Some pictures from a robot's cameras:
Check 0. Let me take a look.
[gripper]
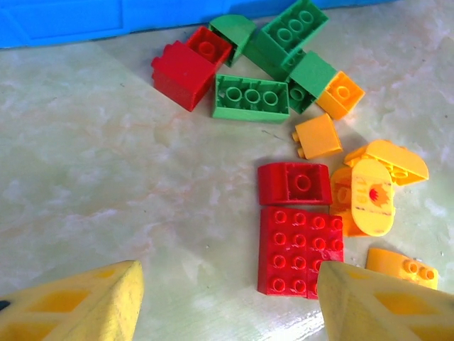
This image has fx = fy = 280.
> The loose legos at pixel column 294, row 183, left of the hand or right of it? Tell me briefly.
Should be right.
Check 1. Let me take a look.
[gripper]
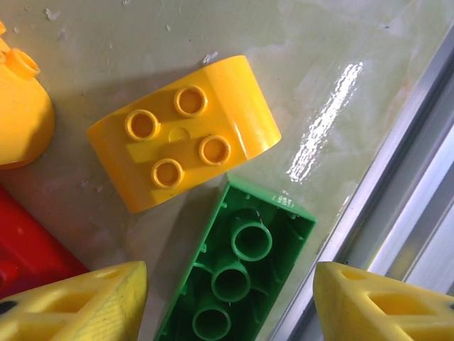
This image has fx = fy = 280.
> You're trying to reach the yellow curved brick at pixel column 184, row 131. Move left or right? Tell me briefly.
Left, as far as I can tell.
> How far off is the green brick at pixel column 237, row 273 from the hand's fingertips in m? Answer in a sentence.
That's about 0.012 m.
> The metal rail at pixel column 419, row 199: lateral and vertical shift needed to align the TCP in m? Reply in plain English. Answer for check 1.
Needs 0.079 m right and 0.005 m up to point at the metal rail at pixel column 419, row 199.
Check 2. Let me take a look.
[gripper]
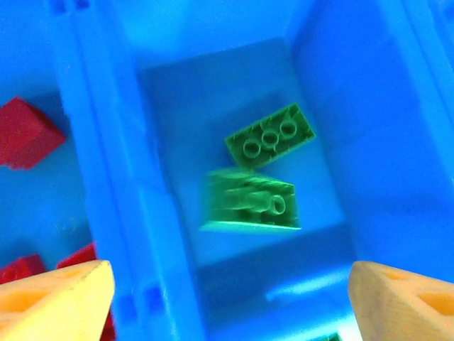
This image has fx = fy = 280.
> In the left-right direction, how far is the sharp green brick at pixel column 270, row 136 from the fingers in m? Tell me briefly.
Looks like 0.030 m right.
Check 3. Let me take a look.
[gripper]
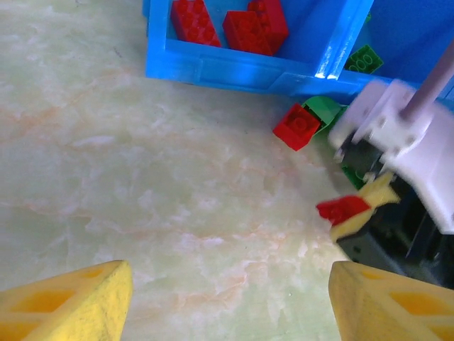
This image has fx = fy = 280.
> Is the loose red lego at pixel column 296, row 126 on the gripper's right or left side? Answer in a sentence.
For the loose red lego at pixel column 296, row 126, it's right.
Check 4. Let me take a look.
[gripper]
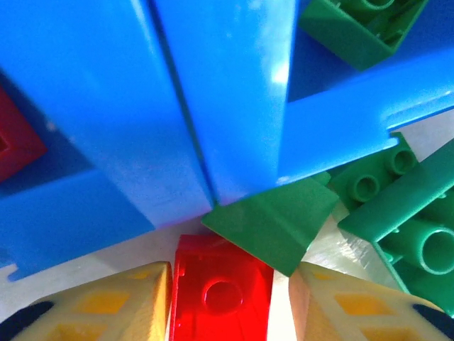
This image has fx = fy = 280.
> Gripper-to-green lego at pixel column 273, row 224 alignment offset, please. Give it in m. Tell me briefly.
0.012 m right and 0.020 m up, then it's aligned.
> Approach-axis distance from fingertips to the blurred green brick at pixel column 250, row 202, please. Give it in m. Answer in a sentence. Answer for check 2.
The blurred green brick at pixel column 250, row 202 is 0.080 m ahead.
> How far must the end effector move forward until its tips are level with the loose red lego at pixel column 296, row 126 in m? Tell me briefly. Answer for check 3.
0.186 m along the approach axis.
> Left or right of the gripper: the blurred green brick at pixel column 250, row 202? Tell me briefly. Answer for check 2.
From what I can see, right.
